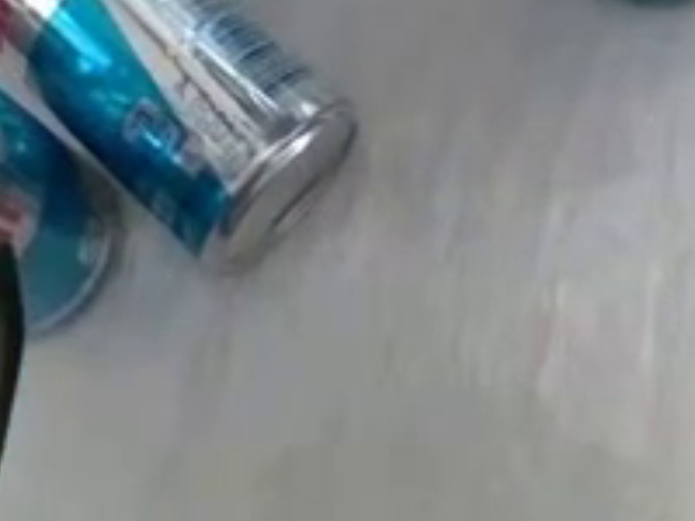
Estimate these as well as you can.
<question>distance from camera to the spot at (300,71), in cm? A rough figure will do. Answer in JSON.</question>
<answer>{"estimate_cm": 26}</answer>
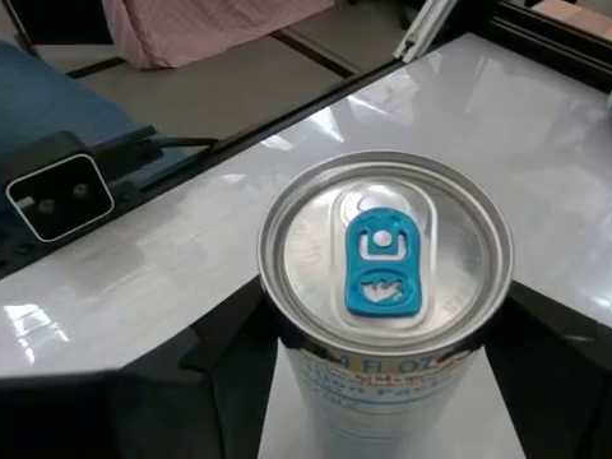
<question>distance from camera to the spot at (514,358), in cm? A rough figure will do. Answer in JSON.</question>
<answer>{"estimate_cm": 8}</answer>
